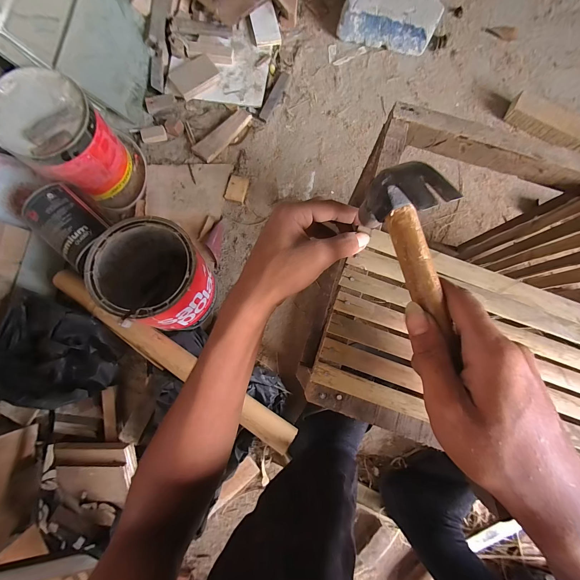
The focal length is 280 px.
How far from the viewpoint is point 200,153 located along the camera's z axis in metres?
0.60

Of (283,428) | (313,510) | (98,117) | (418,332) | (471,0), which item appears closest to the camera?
(418,332)

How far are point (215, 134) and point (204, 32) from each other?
25.3 centimetres

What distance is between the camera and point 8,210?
1.809 ft

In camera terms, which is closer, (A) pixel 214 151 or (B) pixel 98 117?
(B) pixel 98 117

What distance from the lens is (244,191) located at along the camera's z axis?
1.956 feet

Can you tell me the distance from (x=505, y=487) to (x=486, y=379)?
0.06 m

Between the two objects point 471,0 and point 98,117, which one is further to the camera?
point 471,0

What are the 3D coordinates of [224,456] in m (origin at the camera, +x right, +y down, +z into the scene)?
(-0.063, 0.161, 0.275)

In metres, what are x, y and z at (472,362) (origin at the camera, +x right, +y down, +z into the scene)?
(0.108, 0.043, 0.169)

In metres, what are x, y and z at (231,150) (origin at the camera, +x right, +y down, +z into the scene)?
(-0.129, -0.304, 0.622)

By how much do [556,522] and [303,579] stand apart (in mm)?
147

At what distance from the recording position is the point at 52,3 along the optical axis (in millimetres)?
496

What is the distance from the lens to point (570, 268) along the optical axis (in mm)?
302

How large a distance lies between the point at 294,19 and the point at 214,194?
0.47m

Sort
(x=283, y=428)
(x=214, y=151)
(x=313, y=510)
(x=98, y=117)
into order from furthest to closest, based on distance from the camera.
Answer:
(x=214, y=151)
(x=98, y=117)
(x=283, y=428)
(x=313, y=510)

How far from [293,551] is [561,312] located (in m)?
0.30

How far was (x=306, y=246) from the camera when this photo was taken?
228mm

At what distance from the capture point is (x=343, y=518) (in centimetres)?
24.6

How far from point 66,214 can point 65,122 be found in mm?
140

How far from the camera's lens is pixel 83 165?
1.600ft

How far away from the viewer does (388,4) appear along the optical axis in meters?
0.61

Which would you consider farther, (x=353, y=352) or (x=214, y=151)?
(x=214, y=151)
